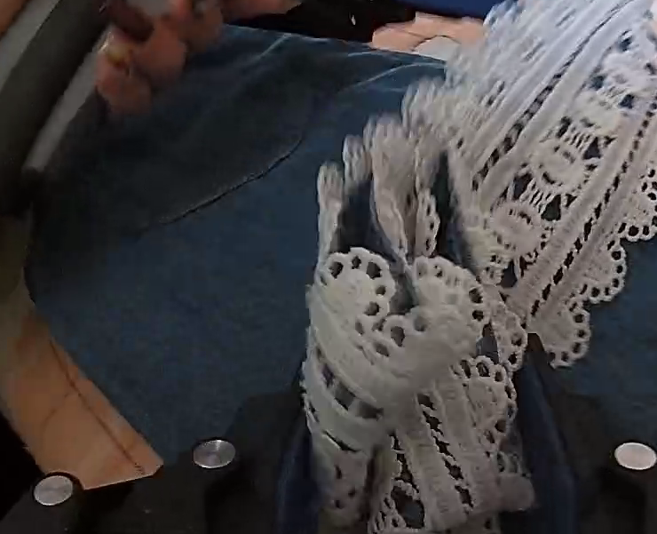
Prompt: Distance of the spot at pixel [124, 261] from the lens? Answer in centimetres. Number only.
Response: 18.1

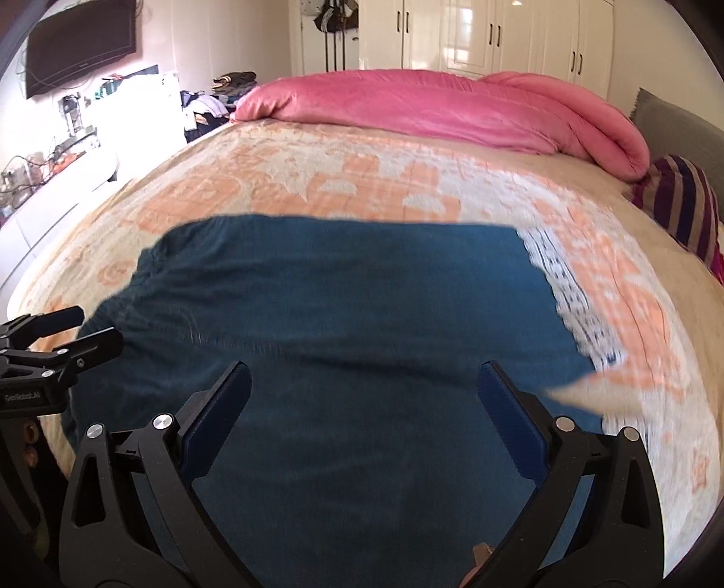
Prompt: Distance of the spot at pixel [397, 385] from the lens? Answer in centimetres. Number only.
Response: 17.4

